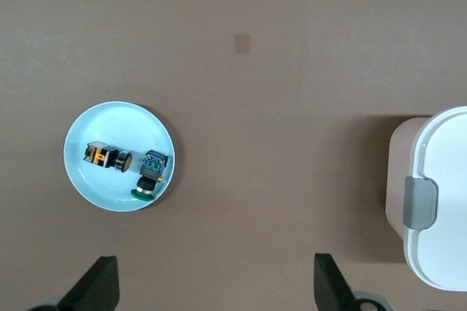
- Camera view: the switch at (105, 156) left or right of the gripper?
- left
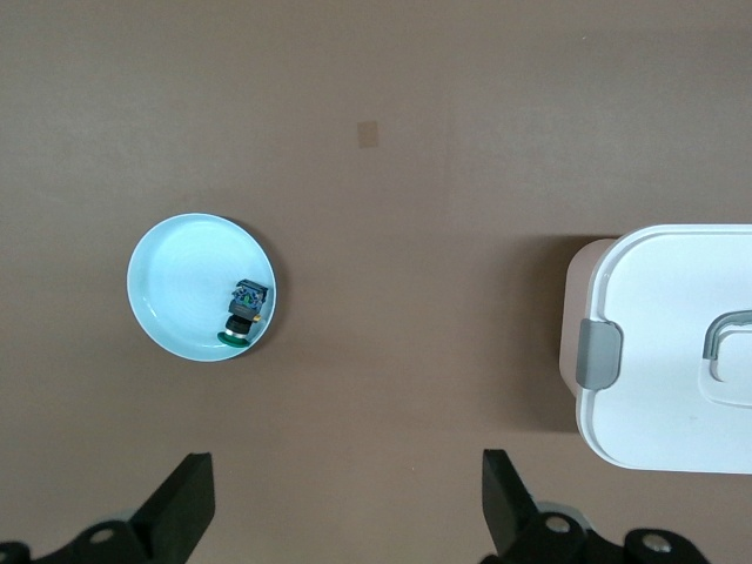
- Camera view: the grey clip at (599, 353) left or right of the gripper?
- right
